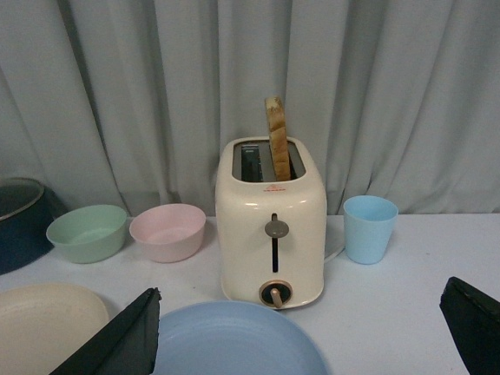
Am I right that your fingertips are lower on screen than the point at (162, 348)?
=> no
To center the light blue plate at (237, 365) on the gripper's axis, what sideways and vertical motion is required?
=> 3.2 cm left, 25.5 cm down
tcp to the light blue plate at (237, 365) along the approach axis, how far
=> 16.1 cm
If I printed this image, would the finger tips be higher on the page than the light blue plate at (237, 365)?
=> yes
